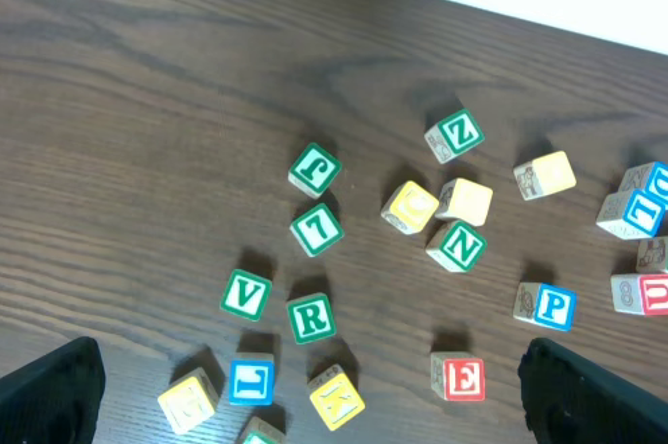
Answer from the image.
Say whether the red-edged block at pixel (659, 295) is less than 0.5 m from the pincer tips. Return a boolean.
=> true
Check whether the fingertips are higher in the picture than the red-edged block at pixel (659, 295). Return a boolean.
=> false
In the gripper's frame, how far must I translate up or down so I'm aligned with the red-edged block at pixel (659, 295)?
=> down: 0.138 m
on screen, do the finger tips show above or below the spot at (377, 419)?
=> above
